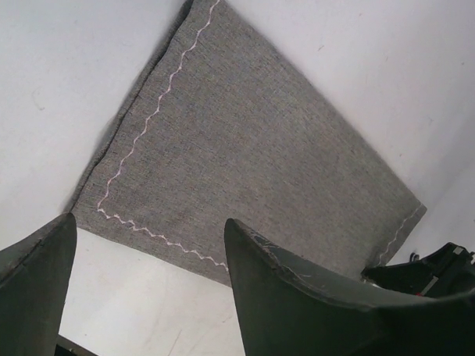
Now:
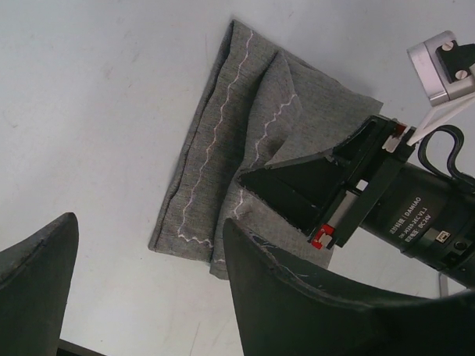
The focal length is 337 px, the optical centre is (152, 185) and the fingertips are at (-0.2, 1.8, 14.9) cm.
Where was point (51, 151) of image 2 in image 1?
[73, 140]
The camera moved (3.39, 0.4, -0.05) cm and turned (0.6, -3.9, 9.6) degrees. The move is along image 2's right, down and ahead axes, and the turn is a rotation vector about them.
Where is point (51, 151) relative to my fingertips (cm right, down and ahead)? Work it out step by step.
Same point in image 1: (73, 140)
Lens distortion: small
With the camera's turn undone = (73, 140) rotated by (-0.6, 3.9, -9.6) degrees = (91, 156)
Disparity in x = 91 − 51 = 40 px
Pixels from centre = 91 − 152 = -61 px
Depth = (focal length × move right − pixels from centre × move ahead) ÷ disparity = (337 × 3.39 − (-61) × (-0.05)) ÷ 40 = (1142.43 − 3.05) ÷ 40 = 1139.38 ÷ 40 = 28.5 cm
Right of the camera = (x − centre x) × depth ÷ focal length = (51 − 152) × 28.5 ÷ 337 = -8.5 cm
Down from the camera = (y − centre y) × depth ÷ focal length = (151 − 185) × 28.5 ÷ 337 = -2.9 cm
From the fingertips = (right, down, depth) − fingertips = (-8.5, -2.9, 28.5) − (-0.2, 1.8, 14.9) = (-8.3, -4.7, 13.6) cm
Would closing now pinch that exact spot? no
